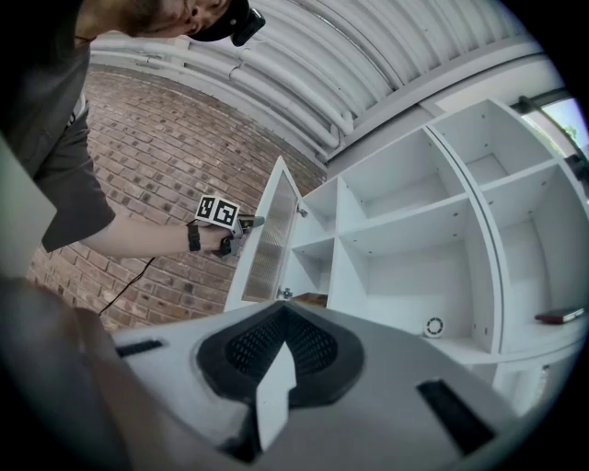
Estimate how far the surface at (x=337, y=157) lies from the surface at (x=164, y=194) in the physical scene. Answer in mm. 1469 millimetres
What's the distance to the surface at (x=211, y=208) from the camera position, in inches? 11.3 inches
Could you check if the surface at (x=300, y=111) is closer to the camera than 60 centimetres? no
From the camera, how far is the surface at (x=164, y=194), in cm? 50.5 centimetres
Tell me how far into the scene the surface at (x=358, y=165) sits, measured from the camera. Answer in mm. 518 millimetres
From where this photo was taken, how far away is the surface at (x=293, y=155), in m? 1.089 metres
